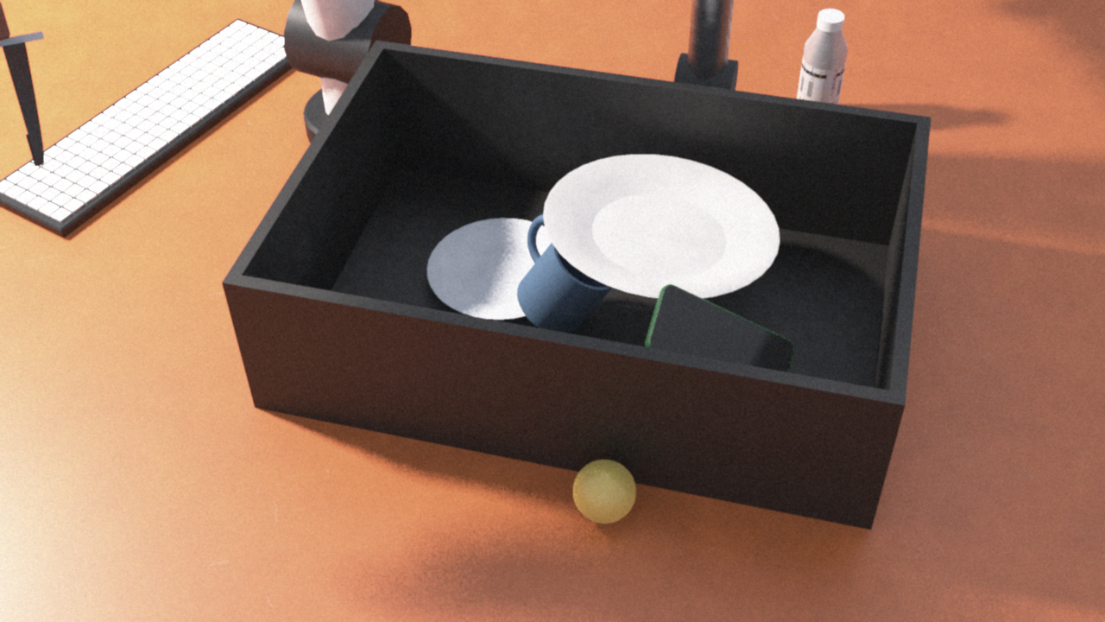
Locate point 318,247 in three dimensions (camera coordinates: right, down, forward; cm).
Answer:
(-24.1, -6.5, 133.6)

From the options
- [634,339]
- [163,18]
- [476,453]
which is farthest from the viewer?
[163,18]

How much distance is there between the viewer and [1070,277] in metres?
1.40

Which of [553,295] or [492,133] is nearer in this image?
[553,295]

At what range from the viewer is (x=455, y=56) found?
1.41 metres

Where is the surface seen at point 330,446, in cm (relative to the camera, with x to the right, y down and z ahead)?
(-21.3, 12.9, 124.5)

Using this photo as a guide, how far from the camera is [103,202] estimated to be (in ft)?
4.90

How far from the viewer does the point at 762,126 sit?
1367mm

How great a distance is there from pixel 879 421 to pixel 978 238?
0.46m

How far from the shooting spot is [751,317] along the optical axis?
1.36 metres

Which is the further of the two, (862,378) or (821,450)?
(862,378)

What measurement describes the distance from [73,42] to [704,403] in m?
1.09

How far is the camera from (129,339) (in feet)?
4.43

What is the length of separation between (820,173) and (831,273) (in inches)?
4.28

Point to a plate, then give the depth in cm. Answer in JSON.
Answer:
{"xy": [484, 267], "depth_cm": 141.1}

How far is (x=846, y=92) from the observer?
1643 millimetres

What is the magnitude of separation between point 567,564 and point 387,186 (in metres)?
0.56

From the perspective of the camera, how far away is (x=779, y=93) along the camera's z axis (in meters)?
1.64

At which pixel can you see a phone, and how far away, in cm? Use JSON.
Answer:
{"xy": [714, 333], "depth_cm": 120.2}
